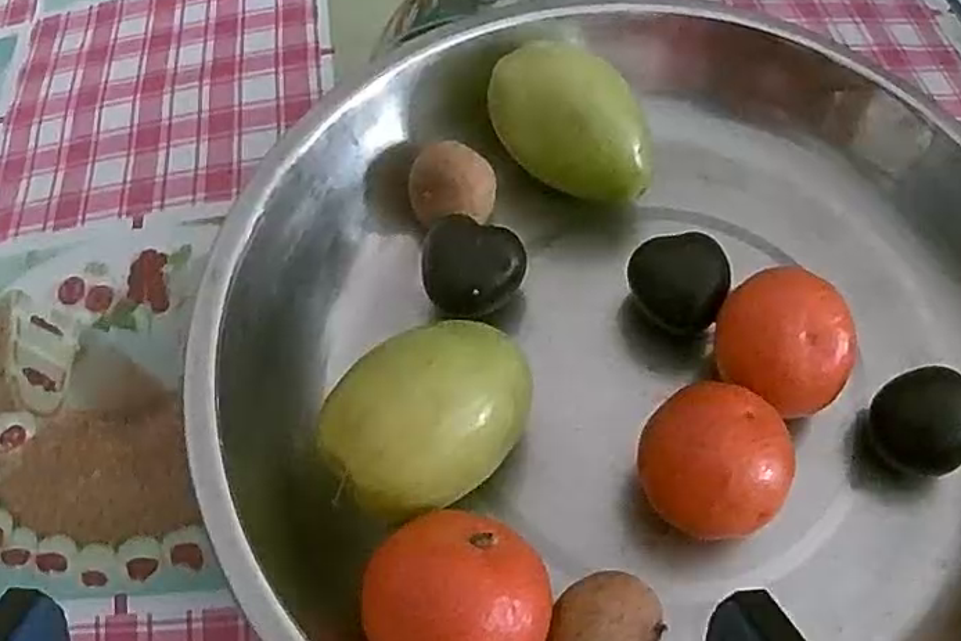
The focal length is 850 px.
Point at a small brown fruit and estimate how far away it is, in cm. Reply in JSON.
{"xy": [450, 179], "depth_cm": 22.1}
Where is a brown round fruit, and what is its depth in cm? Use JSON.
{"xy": [611, 623], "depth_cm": 16.0}
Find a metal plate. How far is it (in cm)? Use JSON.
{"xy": [942, 591], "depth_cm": 16.6}
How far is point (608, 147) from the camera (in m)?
0.211
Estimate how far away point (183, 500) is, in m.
0.206
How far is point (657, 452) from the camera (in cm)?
17.4
